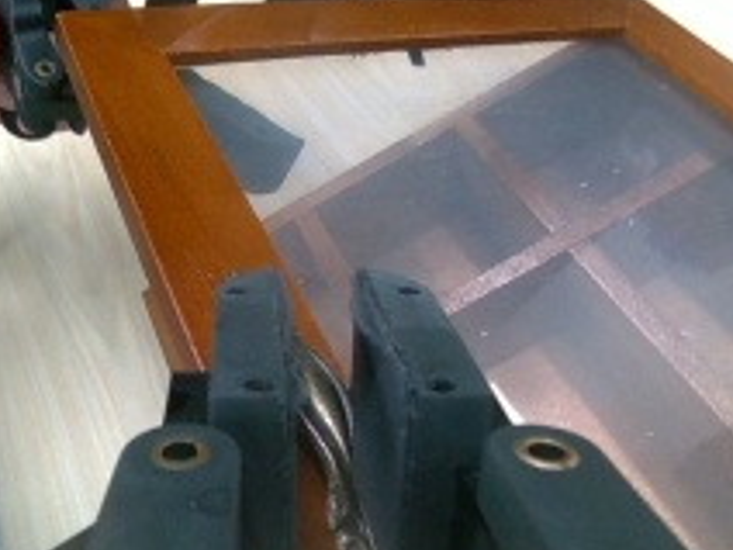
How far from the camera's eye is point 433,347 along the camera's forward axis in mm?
85

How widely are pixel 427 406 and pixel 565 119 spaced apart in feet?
0.567

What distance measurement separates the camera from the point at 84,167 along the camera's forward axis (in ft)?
1.273

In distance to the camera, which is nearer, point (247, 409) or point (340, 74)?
point (247, 409)

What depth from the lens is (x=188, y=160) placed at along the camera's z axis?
163mm

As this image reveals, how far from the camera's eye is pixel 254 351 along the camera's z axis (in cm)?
8.3

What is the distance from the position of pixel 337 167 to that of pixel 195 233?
52mm

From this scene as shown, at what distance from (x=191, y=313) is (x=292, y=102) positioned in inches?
3.58

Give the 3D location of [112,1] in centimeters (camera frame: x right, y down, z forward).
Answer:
(-7.0, -7.5, 19.9)

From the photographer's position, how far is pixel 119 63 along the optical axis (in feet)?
0.586

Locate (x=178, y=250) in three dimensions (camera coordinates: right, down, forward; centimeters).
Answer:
(-3.5, -0.5, 13.7)

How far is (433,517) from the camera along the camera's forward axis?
0.264 ft

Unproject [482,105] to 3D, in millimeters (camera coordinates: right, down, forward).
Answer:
(32, -48, 222)

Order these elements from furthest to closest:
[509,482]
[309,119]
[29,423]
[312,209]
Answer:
[29,423] > [309,119] > [312,209] > [509,482]

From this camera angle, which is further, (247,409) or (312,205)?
(312,205)

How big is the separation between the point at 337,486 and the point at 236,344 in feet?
0.084

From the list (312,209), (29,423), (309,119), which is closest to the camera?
(312,209)

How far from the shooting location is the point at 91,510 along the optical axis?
0.924ft

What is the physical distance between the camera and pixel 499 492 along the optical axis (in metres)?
0.070

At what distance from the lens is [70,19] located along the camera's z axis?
185 mm

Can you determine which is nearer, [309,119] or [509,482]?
[509,482]

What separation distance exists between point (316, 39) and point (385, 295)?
0.447ft

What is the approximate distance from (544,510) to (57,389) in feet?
0.967
